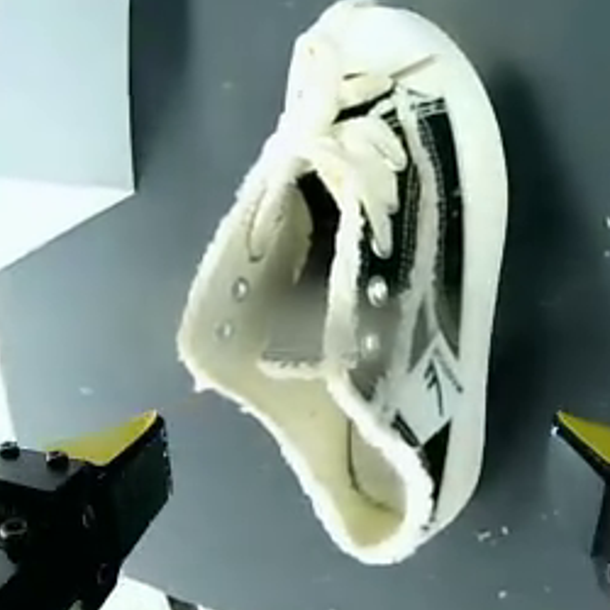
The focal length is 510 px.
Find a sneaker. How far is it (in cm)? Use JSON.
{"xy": [340, 311], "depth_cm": 15.9}
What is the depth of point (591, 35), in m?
0.21
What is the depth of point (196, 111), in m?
0.34
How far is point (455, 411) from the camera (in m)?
0.20
